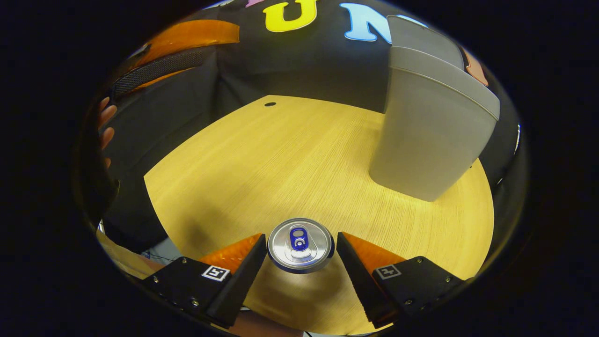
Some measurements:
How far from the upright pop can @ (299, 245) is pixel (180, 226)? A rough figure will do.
Roughly 0.28 m in a straight line.

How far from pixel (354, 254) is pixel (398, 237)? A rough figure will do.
Roughly 0.16 m in a straight line.

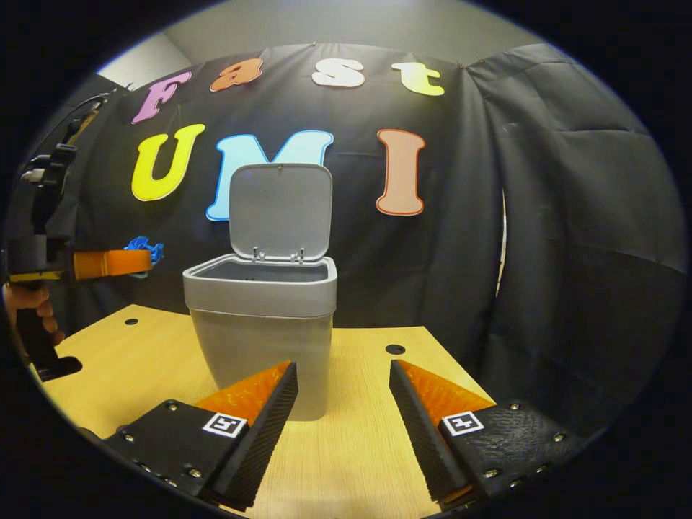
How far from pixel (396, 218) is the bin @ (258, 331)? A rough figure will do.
Roughly 0.52 m in a straight line.

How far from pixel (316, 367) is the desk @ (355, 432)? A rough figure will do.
Roughly 0.16 m in a straight line.

